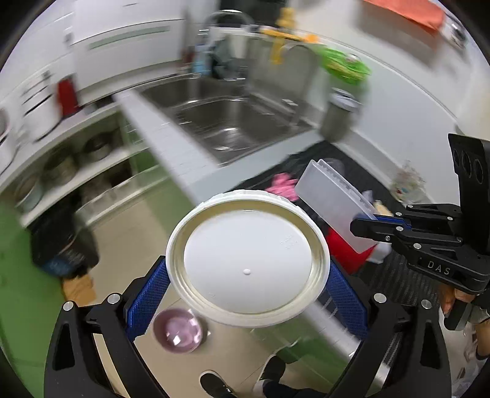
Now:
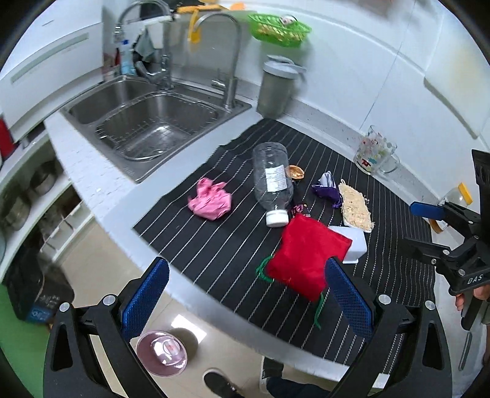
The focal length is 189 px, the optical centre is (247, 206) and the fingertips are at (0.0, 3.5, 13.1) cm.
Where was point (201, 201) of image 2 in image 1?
[278, 189]
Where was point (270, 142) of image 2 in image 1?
[330, 159]
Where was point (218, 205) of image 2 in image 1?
[292, 194]
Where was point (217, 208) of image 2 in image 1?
[290, 195]
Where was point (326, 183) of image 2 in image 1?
[366, 199]
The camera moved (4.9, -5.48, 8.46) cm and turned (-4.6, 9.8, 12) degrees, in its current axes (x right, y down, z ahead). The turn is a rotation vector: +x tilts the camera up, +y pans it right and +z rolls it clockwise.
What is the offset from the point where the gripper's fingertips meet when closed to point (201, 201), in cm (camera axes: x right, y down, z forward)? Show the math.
Same point in image 1: (278, 189)
Lens distortion: small
Without the rotation = (278, 189) rotated by (4.6, -9.8, -12) degrees = (240, 171)
Disparity in x = 240 − 201 = 39 px
Pixels from centre = 240 − 247 = -7 px
Depth = (focal length × move right − pixels from centre × move ahead) / disparity = (189 × 4.9 − (-7) × 8.46) / 39 = (926.1 − (-59.22)) / 39 = 985.32 / 39 = 25.3 cm
Right of the camera = (x − centre x) × depth / focal length = (201 − 247) × 25.3 / 189 = -6.2 cm
Down from the camera = (y − centre y) × depth / focal length = (201 − 206) × 25.3 / 189 = -0.7 cm
From the fingertips = (right, down, depth) − fingertips = (-6.2, -0.7, 25.3) − (0.0, 3.5, 13.1) = (-6.2, -4.2, 12.2) cm
Between the fingers? no
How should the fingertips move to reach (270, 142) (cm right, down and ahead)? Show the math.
Same point in image 1: (330, 159)
Lens distortion: too large to triangulate
Depth by eye ≈ 28.2 cm
Right of the camera ≈ 3.6 cm
Down from the camera ≈ -10.0 cm
From the fingertips = (right, down, depth) − fingertips = (3.6, -10.0, 28.2) − (0.0, 3.5, 13.1) = (3.6, -13.5, 15.1) cm
Between the fingers? no
